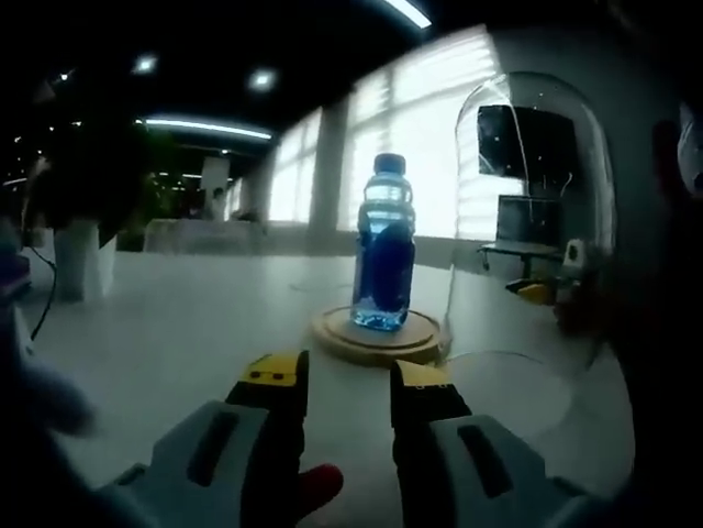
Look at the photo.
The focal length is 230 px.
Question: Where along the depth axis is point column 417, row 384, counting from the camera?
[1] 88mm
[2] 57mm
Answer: 1

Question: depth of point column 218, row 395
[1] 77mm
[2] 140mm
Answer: 2

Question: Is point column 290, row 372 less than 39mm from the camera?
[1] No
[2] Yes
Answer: 1

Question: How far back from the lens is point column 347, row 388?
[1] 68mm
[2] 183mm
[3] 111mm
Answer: 2

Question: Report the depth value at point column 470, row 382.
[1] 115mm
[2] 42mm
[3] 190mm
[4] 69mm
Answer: 3

